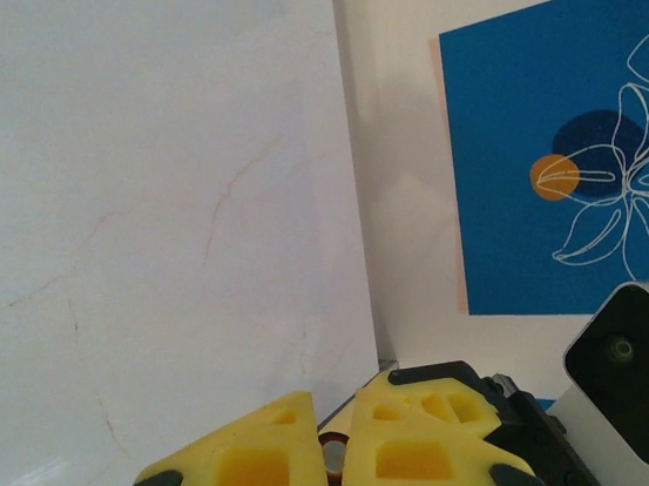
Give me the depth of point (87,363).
12.2 inches
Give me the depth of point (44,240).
11.5 inches
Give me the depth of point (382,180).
29.1 inches
